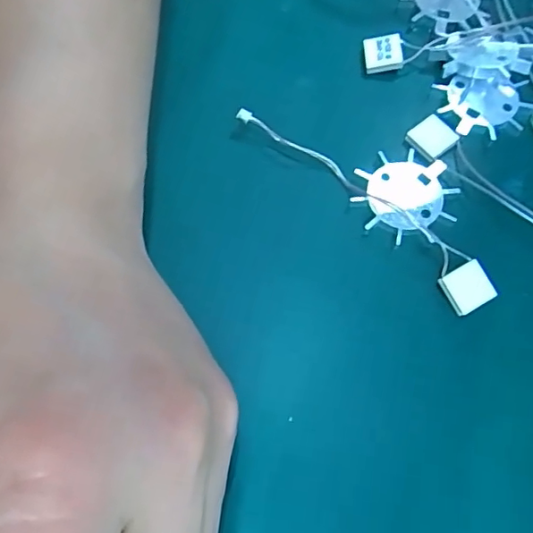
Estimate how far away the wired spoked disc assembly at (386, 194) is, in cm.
20.8
